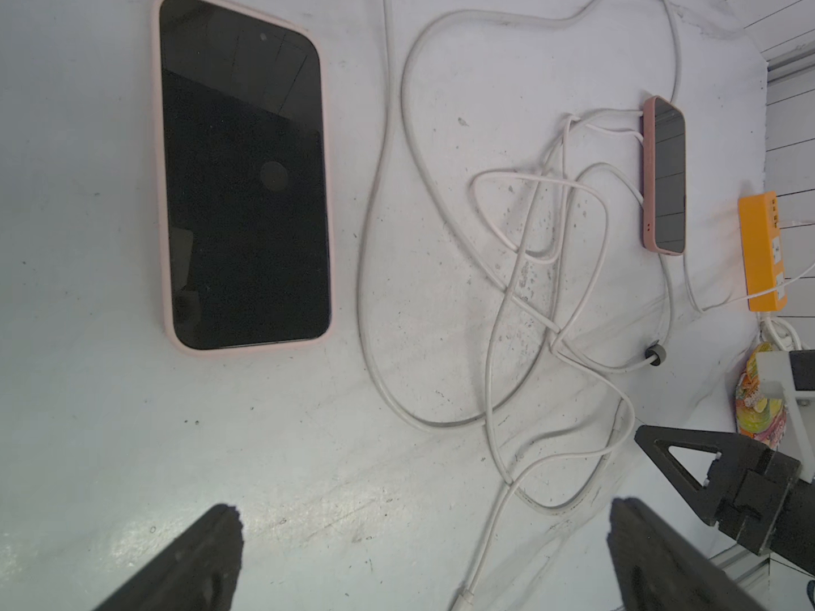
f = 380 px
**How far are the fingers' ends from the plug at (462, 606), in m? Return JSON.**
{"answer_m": 0.224}

